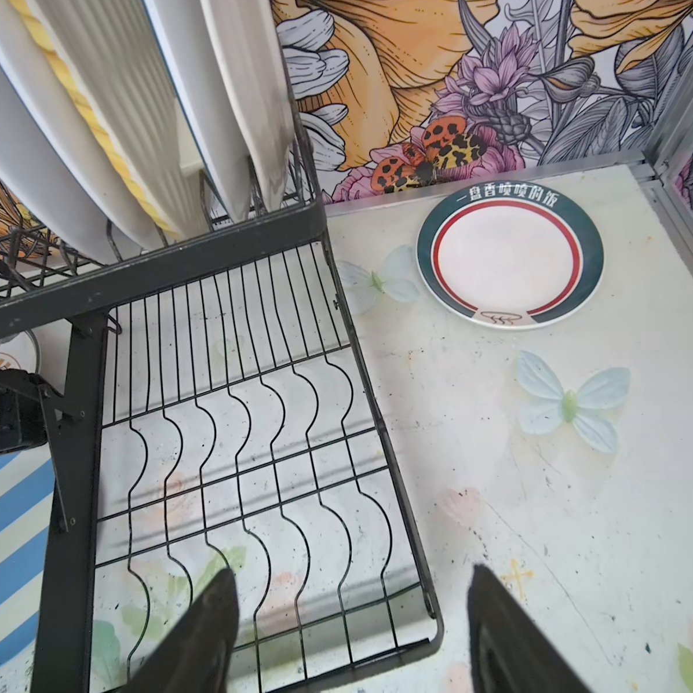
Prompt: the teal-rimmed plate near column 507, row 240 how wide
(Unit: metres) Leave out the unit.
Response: 0.197

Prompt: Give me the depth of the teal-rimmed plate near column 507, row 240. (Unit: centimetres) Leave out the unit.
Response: 45.7

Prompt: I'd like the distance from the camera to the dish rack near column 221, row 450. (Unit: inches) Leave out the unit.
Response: 15.4

